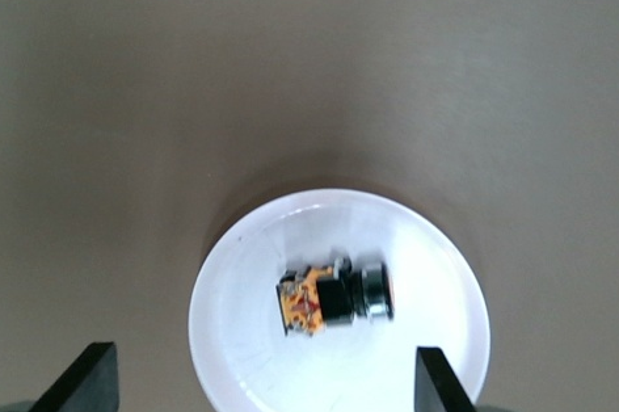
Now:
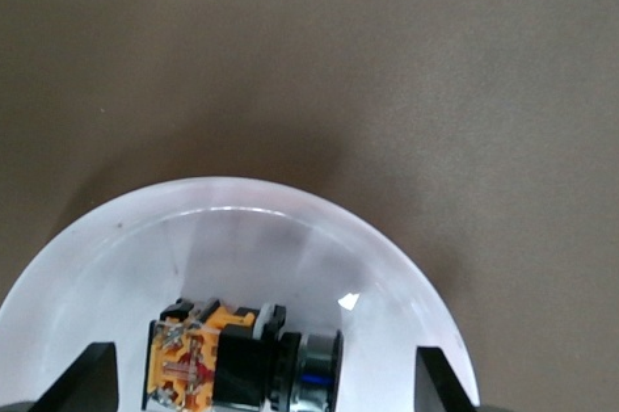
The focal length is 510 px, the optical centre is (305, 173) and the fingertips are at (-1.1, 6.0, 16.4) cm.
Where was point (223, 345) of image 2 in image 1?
[319, 287]
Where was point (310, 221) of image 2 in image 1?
[349, 204]
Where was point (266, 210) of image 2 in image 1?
[322, 205]
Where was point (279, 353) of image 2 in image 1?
[352, 284]
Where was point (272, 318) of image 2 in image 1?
[342, 265]
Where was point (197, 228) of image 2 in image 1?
[285, 227]
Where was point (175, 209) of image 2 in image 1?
[268, 220]
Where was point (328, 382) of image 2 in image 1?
[384, 291]
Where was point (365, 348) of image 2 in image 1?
[402, 267]
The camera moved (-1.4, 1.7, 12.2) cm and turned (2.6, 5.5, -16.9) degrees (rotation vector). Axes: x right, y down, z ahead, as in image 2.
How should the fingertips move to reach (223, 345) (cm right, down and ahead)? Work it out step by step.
Same point in image 1: (319, 287)
Lens distortion: small
With the camera's turn undone = (319, 287) rotated by (-2.6, -5.5, 16.9) degrees = (233, 304)
Disparity in y = 304 - 345 = -41 px
Pixels from centre = 304 - 173 = 131 px
Depth = (focal length × move down - pixels from centre × move ahead) / disparity = (510 × 1.7 - 131 × 12.2) / (-41) = (867 - 1598.2) / (-41) = -731.2 / (-41) = 17.8 cm
Right of the camera = (x - centre x) × depth / focal length = (223 - 305) × 17.8 / 510 = -2.9 cm
Down from the camera = (y - centre y) × depth / focal length = (345 - 173) × 17.8 / 510 = 6.0 cm
From the fingertips = (right, down, depth) - fingertips = (-2.9, 6.0, 17.8) - (-1.1, 6.0, 16.4) = (-1.8, 0.0, 1.4) cm
Is that point where the fingertips would close? no
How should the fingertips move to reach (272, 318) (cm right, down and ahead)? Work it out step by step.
Same point in image 1: (342, 265)
Lens distortion: small, but the point shifts too little to triangulate reliably
Estimated depth ≈ 18.6 cm
Right of the camera = (x - centre x) × depth / focal length = (272 - 305) × 18.6 / 510 = -1.2 cm
Down from the camera = (y - centre y) × depth / focal length = (318 - 173) × 18.6 / 510 = 5.3 cm
From the fingertips = (right, down, depth) - fingertips = (-1.2, 5.3, 18.6) - (-1.1, 6.0, 16.4) = (-0.1, -0.7, 2.2) cm
Is that point where the fingertips would close? no
